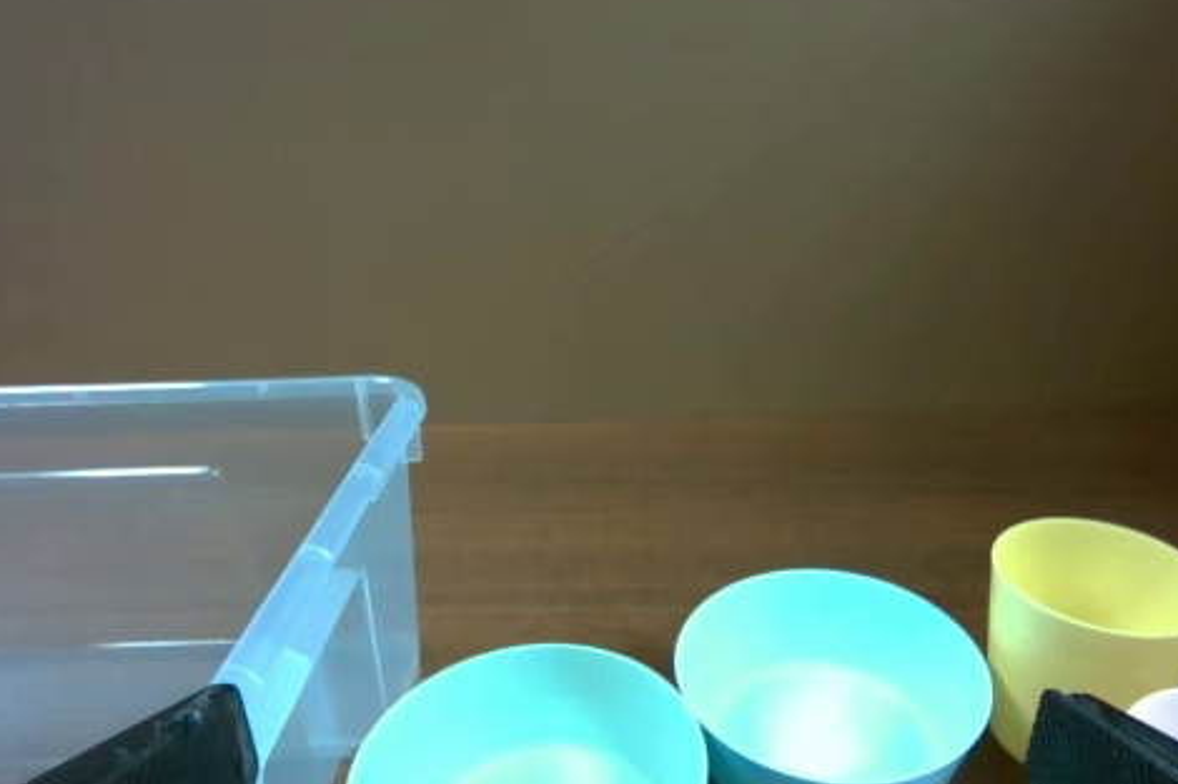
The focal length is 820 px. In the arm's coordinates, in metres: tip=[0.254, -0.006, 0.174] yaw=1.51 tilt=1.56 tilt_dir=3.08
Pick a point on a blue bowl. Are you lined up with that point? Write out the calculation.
Blue bowl: pixel (527, 780)
Where the gripper would land, going straight down: below the picture
Gap right in the picture ≈ -0.055 m
Gap up in the picture ≈ 0.158 m
Picture right, in the arm's axes = (cos(yaw), sin(yaw)) = (cos(1.51), sin(1.51)) = (0.061, 0.998)
Picture up, in the arm's axes = (-sin(yaw), cos(yaw)) = (-0.998, 0.061)
Move = gap right × picture right + gap up × picture up = -0.055 × (0.061, 0.998) + 0.158 × (-0.998, 0.061) = (-0.161, -0.045) m
Goal = tip + move = (0.254, -0.006) + (-0.161, -0.045) = (0.093, -0.051) m
Distance to move = √((-0.161)² + (-0.045)²) = 0.167 m
Lined up (within 0.02 m)? 0.167 ≥ 0.02, so no
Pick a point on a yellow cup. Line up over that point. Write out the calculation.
Yellow cup: pixel (1106, 599)
Where the gripper would land, going straight down: below the picture
Gap right in the picture ≈ 0.184 m
Gap up in the picture ≈ 0.206 m
Picture right, in the arm's axes = (cos(yaw), sin(yaw)) = (cos(1.51), sin(1.51)) = (0.061, 0.998)
Picture up, in the arm's axes = (-sin(yaw), cos(yaw)) = (-0.998, 0.061)
Move = gap right × picture right + gap up × picture up = 0.184 × (0.061, 0.998) + 0.206 × (-0.998, 0.061) = (-0.194, 0.196) m
Goal = tip + move = (0.254, -0.006) + (-0.194, 0.196) = (0.060, 0.190) m
Distance to move = √((-0.194)² + 0.196²) = 0.276 m
Already lined up (within 0.02 m)? 0.276 ≥ 0.02, so no
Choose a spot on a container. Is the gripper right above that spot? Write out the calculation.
Container: pixel (144, 534)
Where the gripper would land, going straight down: below the picture
Gap right in the picture ≈ -0.236 m
Gap up in the picture ≈ 0.238 m
Picture right, in the arm's axes = (cos(yaw), sin(yaw)) = (cos(1.51), sin(1.51)) = (0.061, 0.998)
Picture up, in the arm's axes = (-sin(yaw), cos(yaw)) = (-0.998, 0.061)
Move = gap right × picture right + gap up × picture up = -0.236 × (0.061, 0.998) + 0.238 × (-0.998, 0.061) = (-0.252, -0.221) m
Goal = tip + move = (0.254, -0.006) + (-0.252, -0.221) = (0.002, -0.227) m
Distance to move = √((-0.252)² + (-0.221)²) = 0.335 m
Lined up (within 0.02 m)? 0.335 ≥ 0.02, so no
